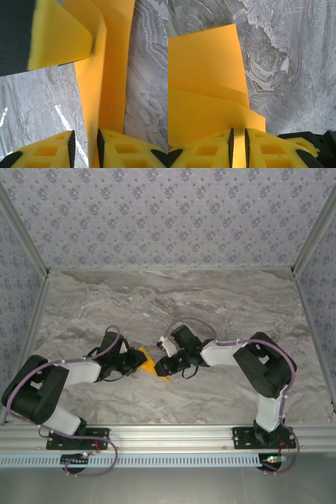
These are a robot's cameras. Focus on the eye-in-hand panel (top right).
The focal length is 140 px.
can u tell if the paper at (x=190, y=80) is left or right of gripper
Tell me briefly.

For alignment with the paper at (x=190, y=80), the direction of travel is left.

